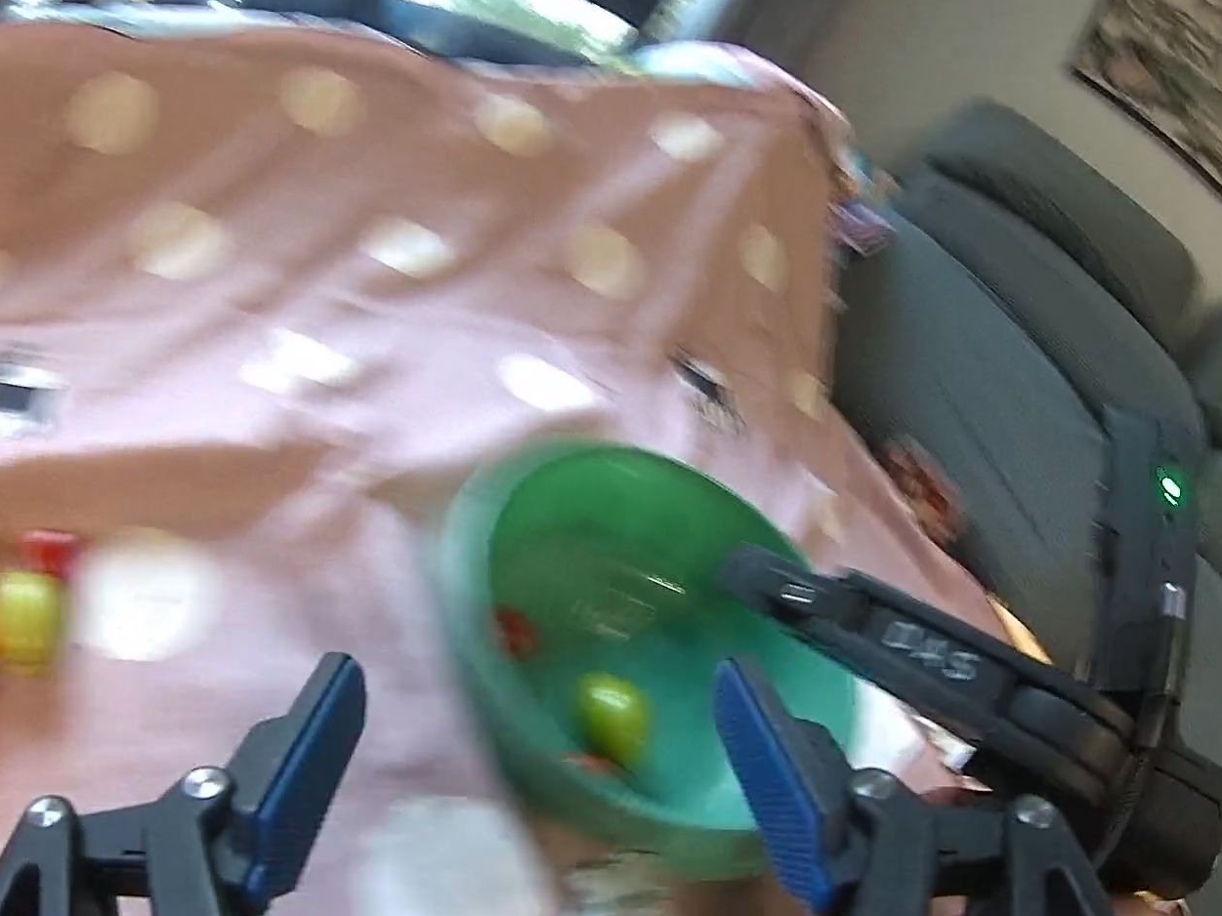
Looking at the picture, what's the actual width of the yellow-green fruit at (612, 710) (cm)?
3.0cm

